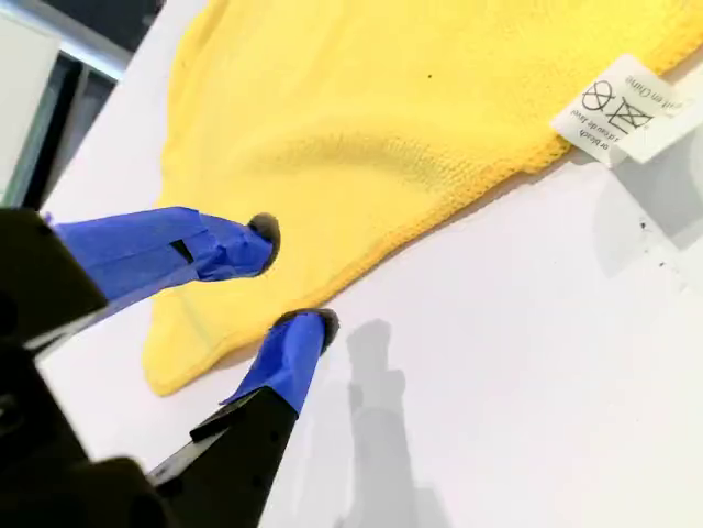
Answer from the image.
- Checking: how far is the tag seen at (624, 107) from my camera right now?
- approx. 11.5 centimetres
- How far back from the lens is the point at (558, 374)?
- approx. 11.6 centimetres
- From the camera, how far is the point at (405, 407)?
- approx. 14.6 centimetres
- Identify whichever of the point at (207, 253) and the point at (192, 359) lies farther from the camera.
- the point at (192, 359)
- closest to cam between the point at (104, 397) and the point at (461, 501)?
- the point at (461, 501)
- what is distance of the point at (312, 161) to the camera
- approx. 21.7 centimetres
